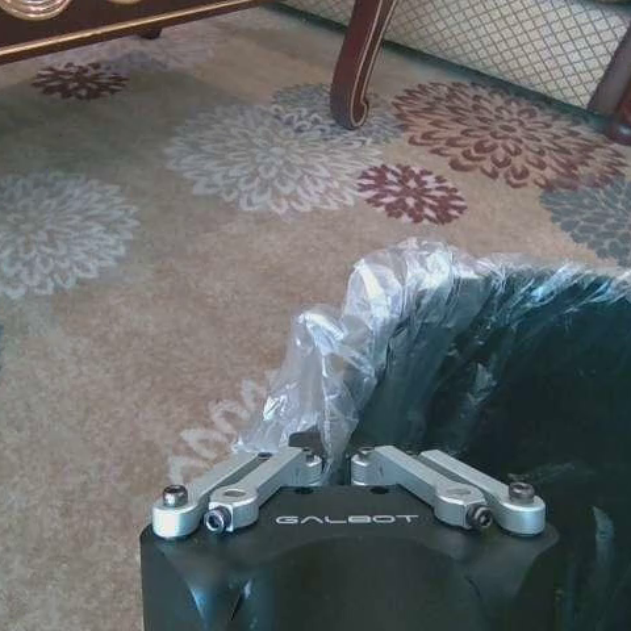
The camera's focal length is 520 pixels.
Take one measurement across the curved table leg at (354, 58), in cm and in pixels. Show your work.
True span ≈ 7.6 cm
Edges: (340, 55), (374, 64)
Span in the image = √((374 − 340)² + (64 − 55)²) = 35 px
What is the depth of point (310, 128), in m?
1.160
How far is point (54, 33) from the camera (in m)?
0.541
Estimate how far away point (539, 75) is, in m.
1.346
